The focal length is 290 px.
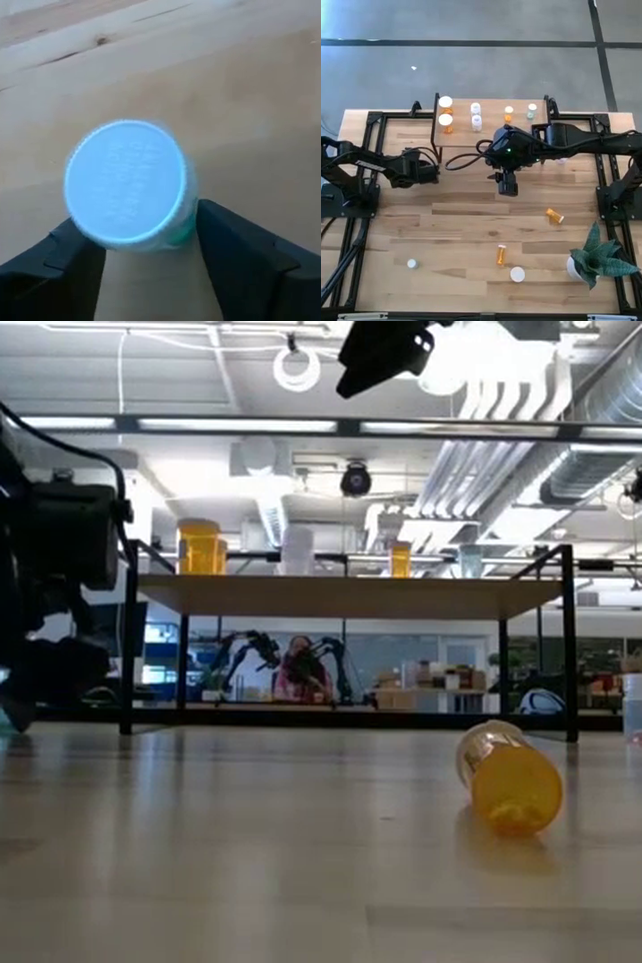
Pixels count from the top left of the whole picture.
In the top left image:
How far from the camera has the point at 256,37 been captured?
0.14m

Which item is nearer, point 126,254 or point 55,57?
point 126,254

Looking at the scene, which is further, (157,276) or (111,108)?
(111,108)

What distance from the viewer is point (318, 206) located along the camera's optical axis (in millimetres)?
114

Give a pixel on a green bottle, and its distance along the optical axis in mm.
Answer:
(129, 184), 58 mm

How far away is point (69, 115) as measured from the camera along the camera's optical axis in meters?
0.15

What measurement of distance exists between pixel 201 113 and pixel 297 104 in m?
0.04

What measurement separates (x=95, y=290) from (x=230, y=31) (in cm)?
12.9

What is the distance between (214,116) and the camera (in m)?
0.13

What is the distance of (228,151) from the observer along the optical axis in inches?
4.98

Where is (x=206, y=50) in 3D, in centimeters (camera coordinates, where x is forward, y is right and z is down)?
(14.3, 2.2, -5.3)

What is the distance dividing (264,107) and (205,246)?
0.220ft

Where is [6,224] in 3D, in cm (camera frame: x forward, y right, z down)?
(13.4, -7.5, 3.1)

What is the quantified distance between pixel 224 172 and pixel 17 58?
0.14 metres

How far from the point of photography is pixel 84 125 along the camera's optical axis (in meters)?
0.14

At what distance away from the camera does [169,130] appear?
13.4 cm

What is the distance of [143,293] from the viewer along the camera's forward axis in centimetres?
11.5
